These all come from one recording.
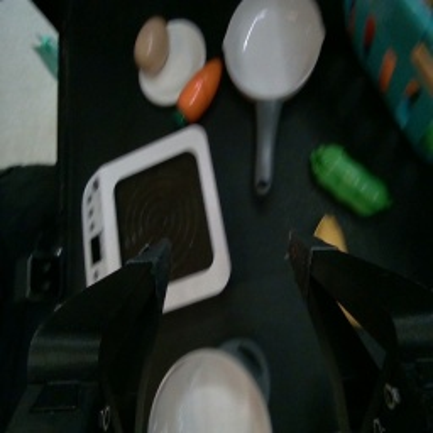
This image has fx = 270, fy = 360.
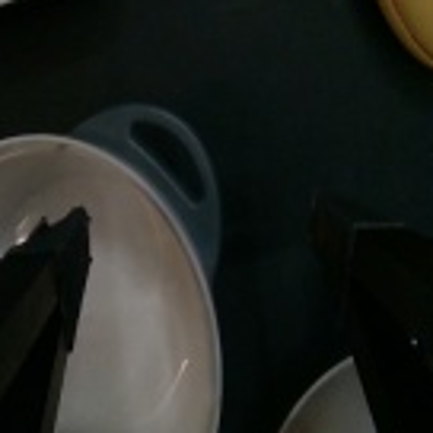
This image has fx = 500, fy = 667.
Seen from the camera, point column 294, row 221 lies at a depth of 0.249 m.
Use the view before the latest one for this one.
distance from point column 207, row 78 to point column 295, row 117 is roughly 0.129 m
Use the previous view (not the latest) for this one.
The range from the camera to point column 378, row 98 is 0.341 m.
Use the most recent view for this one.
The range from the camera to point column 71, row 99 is 0.240 m.
